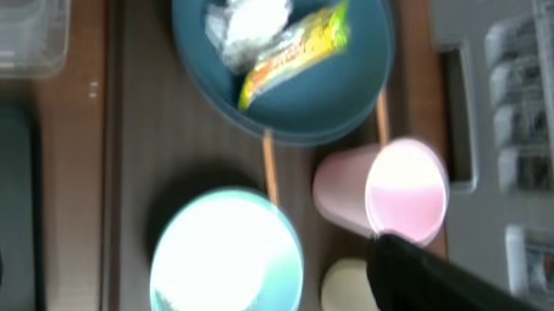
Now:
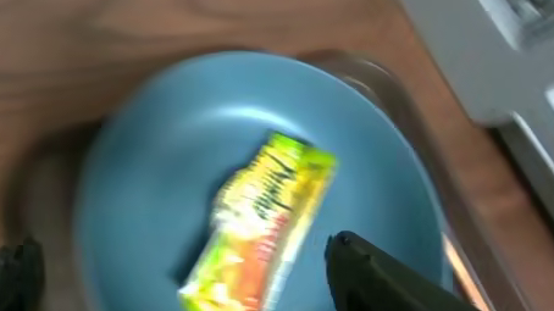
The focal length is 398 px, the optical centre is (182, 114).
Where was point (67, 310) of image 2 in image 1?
[138, 42]
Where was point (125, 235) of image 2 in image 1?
[190, 10]
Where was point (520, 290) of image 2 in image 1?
hidden
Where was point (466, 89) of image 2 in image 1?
[441, 19]
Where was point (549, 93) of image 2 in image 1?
[491, 29]
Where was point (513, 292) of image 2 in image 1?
hidden
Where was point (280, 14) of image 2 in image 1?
out of view
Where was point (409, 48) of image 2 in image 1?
out of view
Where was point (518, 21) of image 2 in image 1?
out of view
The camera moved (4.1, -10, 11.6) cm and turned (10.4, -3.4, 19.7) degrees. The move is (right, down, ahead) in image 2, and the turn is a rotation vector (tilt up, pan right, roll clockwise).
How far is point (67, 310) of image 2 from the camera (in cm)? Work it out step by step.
Same point in image 1: (138, 42)
Lens distortion: small
Corrected for the turn = (138, 42) rotated by (-10.4, 3.4, -19.7) degrees = (153, 128)
Disparity in y = 128 - 310 = -182 px
Pixels from centre = 128 - 114 = 14 px
Depth = (focal length × move down - pixels from centre × move ahead) / disparity = (398 × (-10) - 14 × 11.6) / (-182) = (-3980 - 162.4) / (-182) = -4142.4 / (-182) = 22.8 cm
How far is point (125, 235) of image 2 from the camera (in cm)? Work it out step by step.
Same point in image 1: (190, 10)
Lens distortion: small
Corrected for the turn = (190, 10) rotated by (-10.4, 3.4, -19.7) degrees = (190, 82)
Disparity in y = 82 - 235 = -153 px
Pixels from centre = 82 - 114 = -32 px
Depth = (focal length × move down - pixels from centre × move ahead) / disparity = (398 × (-10) - (-32) × 11.6) / (-153) = (-3980 - (-371.2)) / (-153) = -3608.8 / (-153) = 23.6 cm
